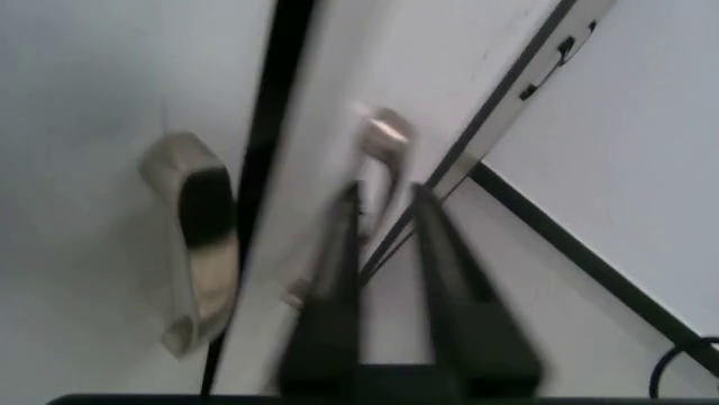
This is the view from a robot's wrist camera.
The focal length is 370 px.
Query: How far is the spot at pixel column 544, row 209 from where the picture was taken (cm)?
Result: I'd estimate 90.0 centimetres.
Query: What distance separates the spot at pixel column 561, row 250 from the spot at pixel column 539, row 192 (cm)?
Result: Around 15.2 centimetres, point to point.
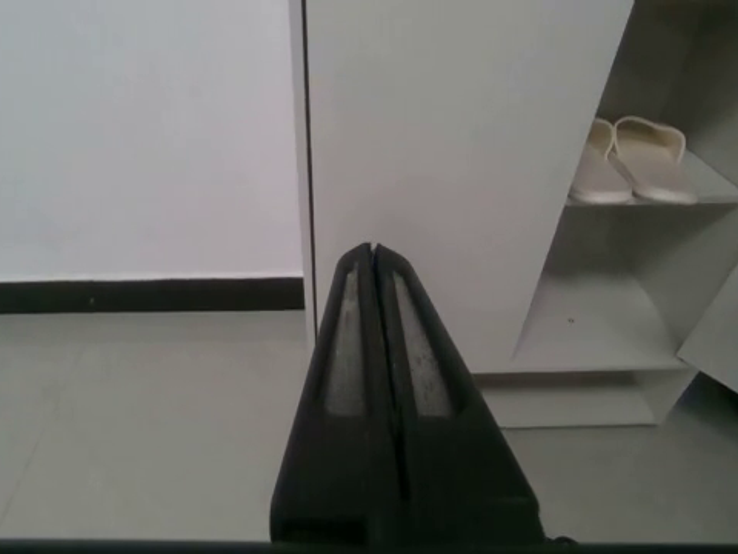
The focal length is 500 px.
Query: How far is the spot at pixel column 440, row 273 from where the picture was taken (cm)?
Result: I'd estimate 43.2 centimetres.
Query: What distance separates the spot at pixel column 192, row 216 from the spot at pixel column 669, row 259 (cm)?
Result: Around 56.0 centimetres, point to point.
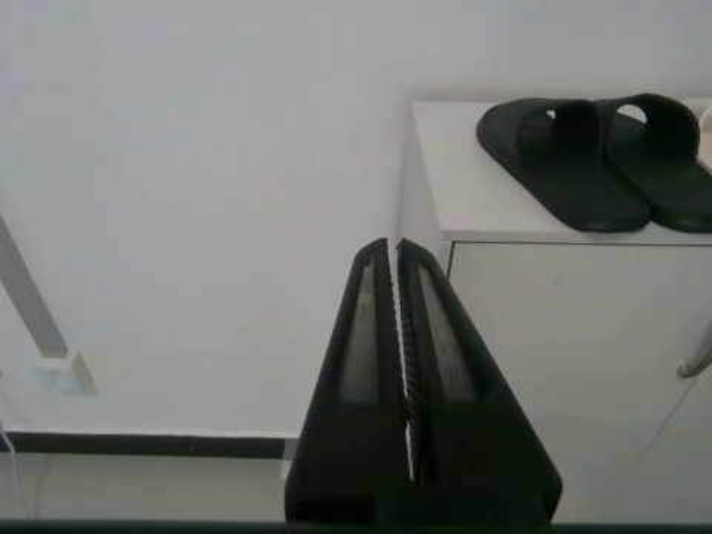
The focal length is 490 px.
Query: How far is the spot at pixel column 657, row 214 from where the picture was taken (cm)?
Result: I'd estimate 28.3 centimetres.
Query: What distance separates the spot at pixel column 583, row 248 from the spot at pixel column 340, row 226 (cm)?
Result: Around 30.7 centimetres, point to point.
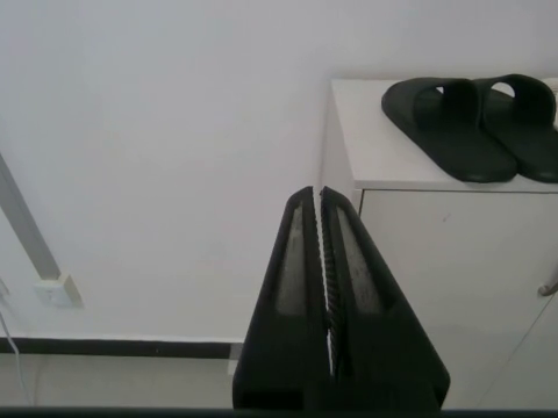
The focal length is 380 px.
Query: How far is the spot at pixel column 194, row 181 from where the picture was taken (cm)?
Result: I'd estimate 55.3 centimetres.
Query: What distance separates the spot at pixel column 158, row 207 from the spot at pixel column 136, row 278 (cm)?
Result: Around 17.2 centimetres, point to point.
